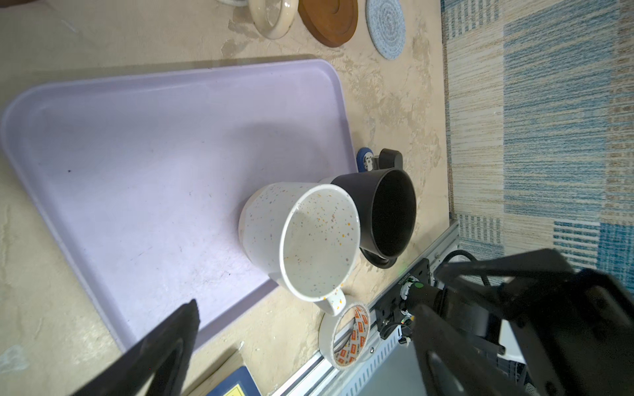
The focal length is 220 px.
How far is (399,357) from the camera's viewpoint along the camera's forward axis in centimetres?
45.5

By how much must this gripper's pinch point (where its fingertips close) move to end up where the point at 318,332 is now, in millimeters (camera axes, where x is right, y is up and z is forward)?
(21, -138, 222)

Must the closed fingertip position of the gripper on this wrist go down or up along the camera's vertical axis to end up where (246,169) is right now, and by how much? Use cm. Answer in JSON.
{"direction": "up", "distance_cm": 7.3}

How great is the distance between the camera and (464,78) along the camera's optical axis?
21.65 inches

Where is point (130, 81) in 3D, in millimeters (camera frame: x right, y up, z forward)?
(-132, 78, 169)

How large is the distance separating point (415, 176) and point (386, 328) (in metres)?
0.288

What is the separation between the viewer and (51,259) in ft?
0.508

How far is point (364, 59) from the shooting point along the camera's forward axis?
350 millimetres

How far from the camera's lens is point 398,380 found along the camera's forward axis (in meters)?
0.458

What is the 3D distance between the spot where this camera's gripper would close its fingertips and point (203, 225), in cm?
15.3

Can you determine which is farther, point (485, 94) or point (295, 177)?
point (485, 94)

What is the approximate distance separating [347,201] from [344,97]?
0.188 m

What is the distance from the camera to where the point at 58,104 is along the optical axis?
0.151 metres

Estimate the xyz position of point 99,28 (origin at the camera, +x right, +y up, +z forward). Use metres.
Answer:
(-0.152, 0.113, 0.164)

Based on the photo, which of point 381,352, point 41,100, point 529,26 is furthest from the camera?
point 529,26

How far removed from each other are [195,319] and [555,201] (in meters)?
0.703

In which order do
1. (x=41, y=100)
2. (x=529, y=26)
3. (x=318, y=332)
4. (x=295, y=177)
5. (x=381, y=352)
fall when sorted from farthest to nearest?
(x=529, y=26), (x=381, y=352), (x=318, y=332), (x=295, y=177), (x=41, y=100)

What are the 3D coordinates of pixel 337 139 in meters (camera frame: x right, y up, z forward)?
(0.047, 0.069, 0.316)

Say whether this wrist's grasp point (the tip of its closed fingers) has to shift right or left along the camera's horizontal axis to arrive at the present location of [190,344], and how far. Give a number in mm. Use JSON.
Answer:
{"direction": "left", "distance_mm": 43}

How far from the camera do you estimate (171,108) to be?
19.2cm

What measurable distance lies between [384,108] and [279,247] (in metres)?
0.331

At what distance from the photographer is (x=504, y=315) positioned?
0.181 meters

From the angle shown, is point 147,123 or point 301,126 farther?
point 301,126

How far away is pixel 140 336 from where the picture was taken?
18.5 cm

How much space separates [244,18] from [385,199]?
0.243 metres

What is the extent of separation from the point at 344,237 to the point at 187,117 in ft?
0.586

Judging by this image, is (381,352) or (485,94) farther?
(485,94)
